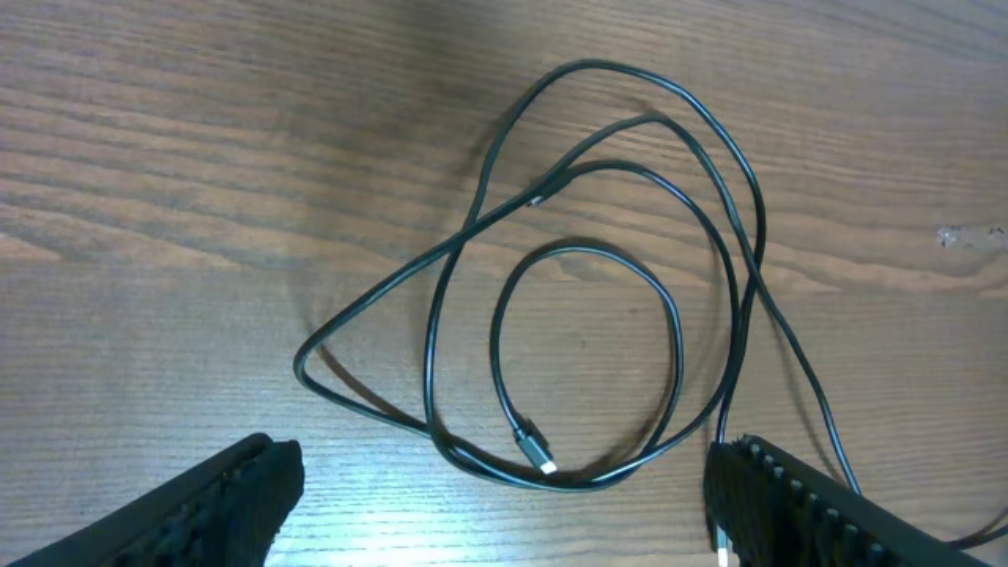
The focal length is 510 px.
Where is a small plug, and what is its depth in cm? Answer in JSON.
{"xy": [529, 440], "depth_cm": 27.8}
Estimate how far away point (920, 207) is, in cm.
38.0
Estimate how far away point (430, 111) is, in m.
0.278
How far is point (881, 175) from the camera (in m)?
0.370
